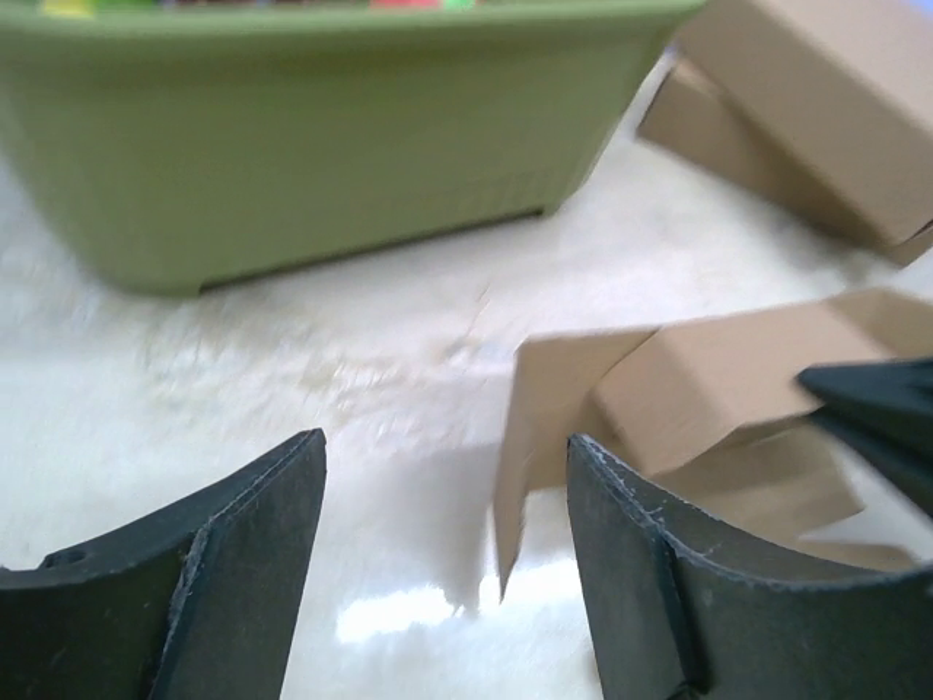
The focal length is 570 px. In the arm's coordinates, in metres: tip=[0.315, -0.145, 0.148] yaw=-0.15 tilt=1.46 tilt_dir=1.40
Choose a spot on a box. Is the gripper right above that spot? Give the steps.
Box: at (779, 503)
Going straight down, the gripper lands at: (396, 579)
Error right in the image ≈ 0.218 m
Error up in the image ≈ 0.051 m
Image right, in the arm's axes = (cos(yaw), sin(yaw)) = (cos(-0.15), sin(-0.15)) = (0.989, -0.149)
Image up, in the arm's axes = (-sin(yaw), cos(yaw)) = (0.149, 0.989)
Move = error right * image right + error up * image up = 0.218 * (0.989, -0.149) + 0.051 * (0.149, 0.989) = (0.223, 0.018) m
Target = tip + move = (0.315, -0.145) + (0.223, 0.018) = (0.538, -0.127) m
Distance to move = sqrt(0.223^2 + 0.018^2) = 0.224 m
Lined up (within 0.02 m)? 0.224 >= 0.02, so no
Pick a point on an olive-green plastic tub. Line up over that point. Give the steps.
Olive-green plastic tub: at (198, 146)
Going straight down, the gripper lands at: (396, 579)
Error right in the image ≈ -0.099 m
Error up in the image ≈ 0.131 m
Image right, in the arm's axes = (cos(yaw), sin(yaw)) = (cos(-0.15), sin(-0.15)) = (0.989, -0.149)
Image up, in the arm's axes = (-sin(yaw), cos(yaw)) = (0.149, 0.989)
Move = error right * image right + error up * image up = -0.099 * (0.989, -0.149) + 0.131 * (0.149, 0.989) = (-0.078, 0.144) m
Target = tip + move = (0.315, -0.145) + (-0.078, 0.144) = (0.237, -0.001) m
Distance to move = sqrt((-0.078)^2 + 0.144^2) = 0.164 m
Lined up to begin with (within 0.02 m)? 0.164 >= 0.02, so no
